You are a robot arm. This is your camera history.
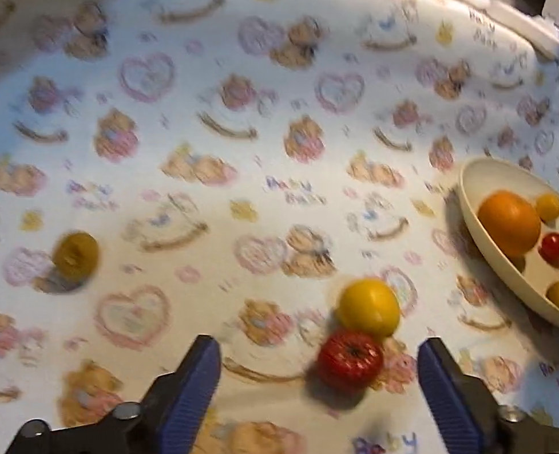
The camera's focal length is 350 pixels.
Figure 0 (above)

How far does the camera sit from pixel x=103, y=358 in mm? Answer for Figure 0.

approx. 127 mm

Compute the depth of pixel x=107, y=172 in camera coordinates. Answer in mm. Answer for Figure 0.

approx. 206 mm

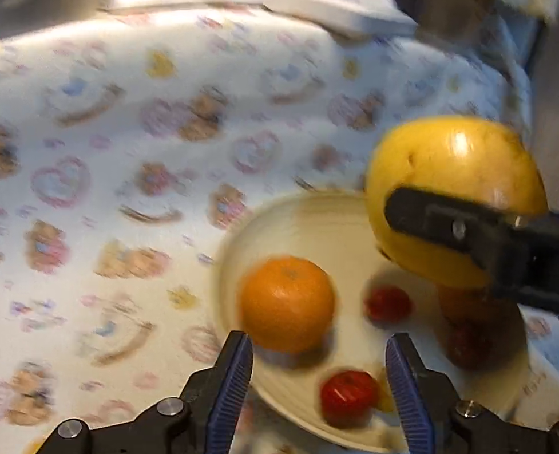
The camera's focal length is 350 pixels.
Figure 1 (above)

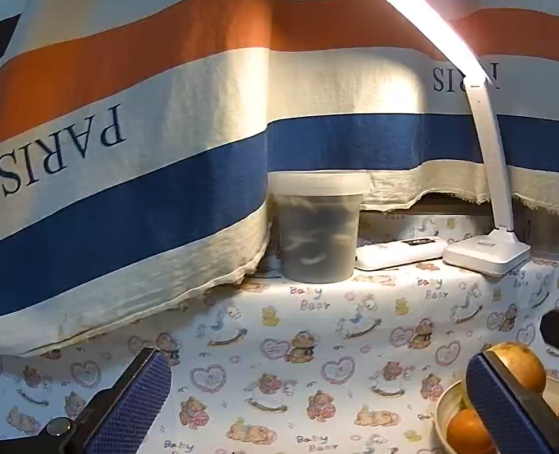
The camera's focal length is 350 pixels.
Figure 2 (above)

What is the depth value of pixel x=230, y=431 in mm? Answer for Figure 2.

approx. 302 mm

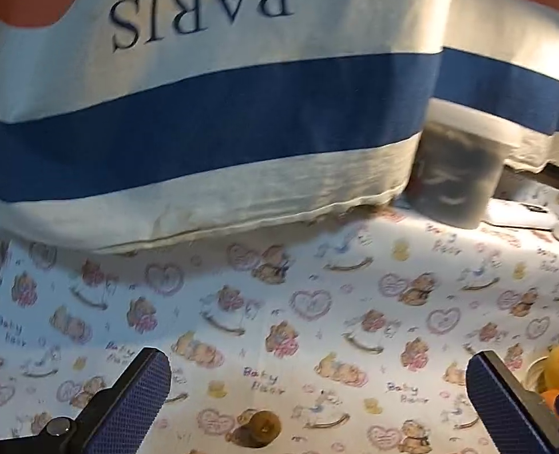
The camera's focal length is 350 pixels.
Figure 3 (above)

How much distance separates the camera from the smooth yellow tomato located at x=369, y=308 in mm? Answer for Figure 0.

approx. 142 mm

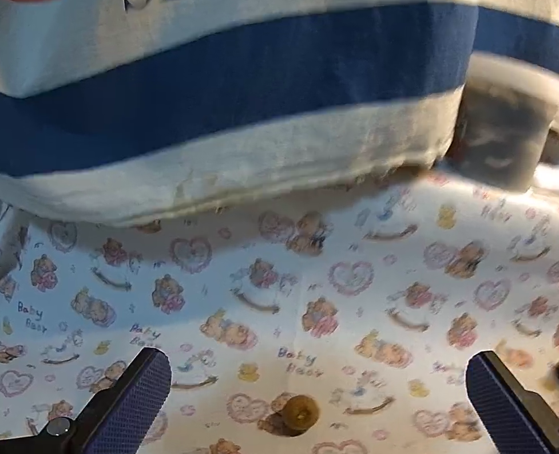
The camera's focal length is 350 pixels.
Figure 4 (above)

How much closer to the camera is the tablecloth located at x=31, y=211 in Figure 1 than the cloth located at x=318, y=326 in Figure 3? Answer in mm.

128 mm

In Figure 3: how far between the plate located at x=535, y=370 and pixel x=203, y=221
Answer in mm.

approx. 361 mm

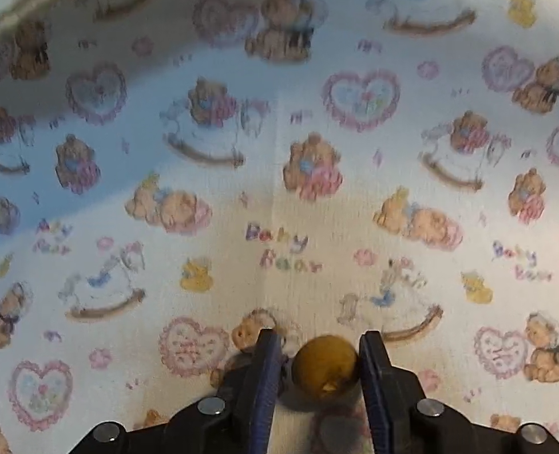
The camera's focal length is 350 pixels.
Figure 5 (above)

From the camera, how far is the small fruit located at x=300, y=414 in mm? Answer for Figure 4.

approx. 194 mm

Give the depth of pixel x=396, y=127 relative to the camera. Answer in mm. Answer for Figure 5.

approx. 162 mm

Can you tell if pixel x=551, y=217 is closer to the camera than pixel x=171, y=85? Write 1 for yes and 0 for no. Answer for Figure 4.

0

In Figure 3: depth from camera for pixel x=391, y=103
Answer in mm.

approx. 215 mm

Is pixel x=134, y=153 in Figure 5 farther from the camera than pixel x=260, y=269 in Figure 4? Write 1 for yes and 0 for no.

0

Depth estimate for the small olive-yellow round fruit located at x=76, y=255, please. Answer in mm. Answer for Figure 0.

approx. 140 mm

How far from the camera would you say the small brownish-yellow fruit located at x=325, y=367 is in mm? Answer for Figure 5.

approx. 101 mm

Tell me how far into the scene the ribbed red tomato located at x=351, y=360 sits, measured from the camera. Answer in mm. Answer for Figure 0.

approx. 127 mm

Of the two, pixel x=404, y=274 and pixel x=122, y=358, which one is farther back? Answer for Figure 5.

pixel x=404, y=274

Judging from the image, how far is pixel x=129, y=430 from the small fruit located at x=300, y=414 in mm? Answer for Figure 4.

approx. 141 mm

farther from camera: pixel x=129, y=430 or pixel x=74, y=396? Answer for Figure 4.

pixel x=74, y=396

